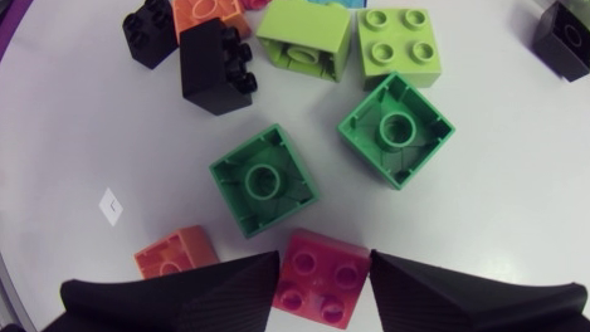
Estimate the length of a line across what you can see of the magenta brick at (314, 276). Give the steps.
Physical span ≈ 3.1 cm
Endpoints: (280, 266), (360, 291)
Span in the image = √((360 - 280)² + (291 - 266)²) = 84 px
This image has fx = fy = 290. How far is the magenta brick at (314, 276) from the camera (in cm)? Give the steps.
Distance = focal length · physical span / span in the image = 290 · 3.1 / 84 = 10.7 cm
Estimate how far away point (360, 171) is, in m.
0.121
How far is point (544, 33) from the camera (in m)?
0.099
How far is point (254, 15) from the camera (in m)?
0.124
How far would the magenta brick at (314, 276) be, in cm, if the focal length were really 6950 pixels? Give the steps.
Distance = focal length · physical span / span in the image = 6950 · 3.1 / 84 = 256.5 cm
